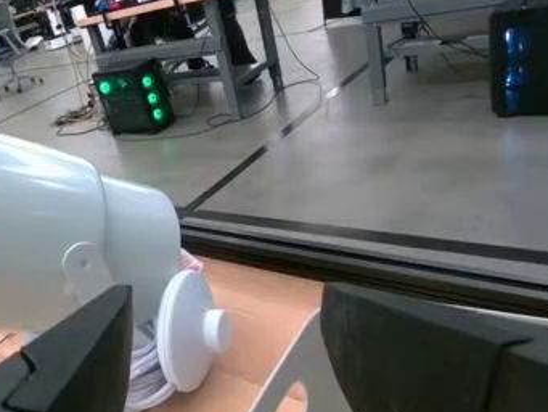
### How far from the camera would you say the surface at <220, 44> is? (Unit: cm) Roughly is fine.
approx. 325 centimeters

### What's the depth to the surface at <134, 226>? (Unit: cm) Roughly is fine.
approx. 27 centimeters

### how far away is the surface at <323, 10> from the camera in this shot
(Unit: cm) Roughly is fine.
approx. 537 centimeters

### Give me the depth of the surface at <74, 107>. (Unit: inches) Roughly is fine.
approx. 169 inches

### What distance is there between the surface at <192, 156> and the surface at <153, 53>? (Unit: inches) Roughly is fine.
approx. 33 inches

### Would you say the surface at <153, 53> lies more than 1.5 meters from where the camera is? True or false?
true

